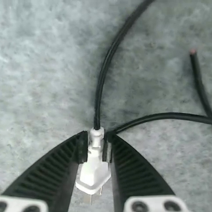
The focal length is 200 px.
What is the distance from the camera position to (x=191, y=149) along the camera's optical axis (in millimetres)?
140

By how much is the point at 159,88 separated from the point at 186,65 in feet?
0.06

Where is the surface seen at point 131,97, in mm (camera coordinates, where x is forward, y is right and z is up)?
(123, 16, 5)

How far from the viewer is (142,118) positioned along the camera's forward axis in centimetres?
12.8

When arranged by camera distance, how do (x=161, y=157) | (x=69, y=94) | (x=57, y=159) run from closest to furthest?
1. (x=57, y=159)
2. (x=69, y=94)
3. (x=161, y=157)

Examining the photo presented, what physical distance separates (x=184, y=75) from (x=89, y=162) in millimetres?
79

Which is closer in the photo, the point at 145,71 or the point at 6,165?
the point at 145,71

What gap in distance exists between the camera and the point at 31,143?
13.7cm

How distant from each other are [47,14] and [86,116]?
0.204ft

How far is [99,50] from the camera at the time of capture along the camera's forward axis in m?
0.11

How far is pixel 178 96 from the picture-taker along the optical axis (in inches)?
4.81

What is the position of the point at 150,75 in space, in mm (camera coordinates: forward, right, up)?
(116, 26, 18)

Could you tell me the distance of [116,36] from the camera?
4.19 inches

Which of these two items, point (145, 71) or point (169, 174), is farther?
point (169, 174)

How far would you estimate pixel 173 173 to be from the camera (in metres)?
0.15

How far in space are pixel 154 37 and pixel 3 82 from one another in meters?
0.09

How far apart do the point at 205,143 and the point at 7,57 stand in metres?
0.14

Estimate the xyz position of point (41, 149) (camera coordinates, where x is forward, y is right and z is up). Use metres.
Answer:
(0.140, -0.046, -0.031)

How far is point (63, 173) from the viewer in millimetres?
91

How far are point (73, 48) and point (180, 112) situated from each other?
2.97 inches

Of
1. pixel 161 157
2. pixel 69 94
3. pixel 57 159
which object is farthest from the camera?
pixel 161 157

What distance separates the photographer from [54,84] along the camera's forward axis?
118 millimetres

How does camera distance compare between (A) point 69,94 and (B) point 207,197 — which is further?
(B) point 207,197
